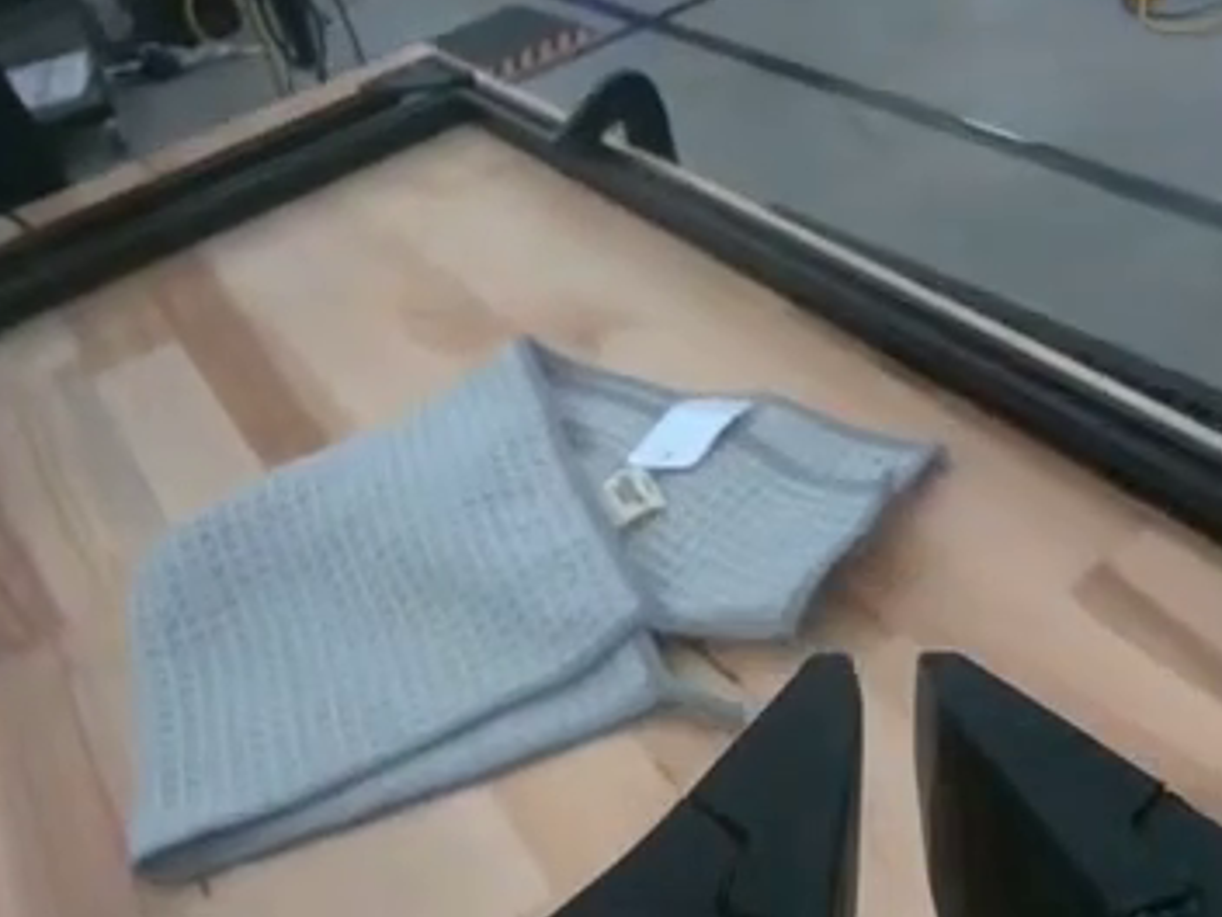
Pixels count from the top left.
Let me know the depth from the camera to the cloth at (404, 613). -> The distance between the camera and the cloth at (404, 613) comes out to 39.6 cm.
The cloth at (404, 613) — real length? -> The length of the cloth at (404, 613) is about 27.1 cm.
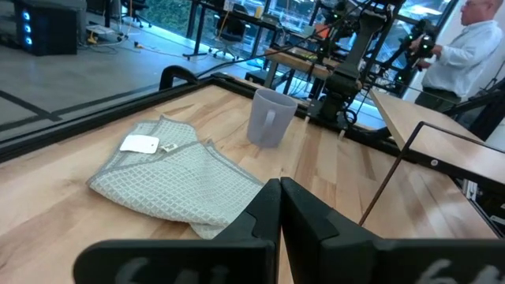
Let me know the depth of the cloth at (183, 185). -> The distance between the camera and the cloth at (183, 185) comes out to 31.3 cm.
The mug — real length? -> The length of the mug is about 11.9 cm.
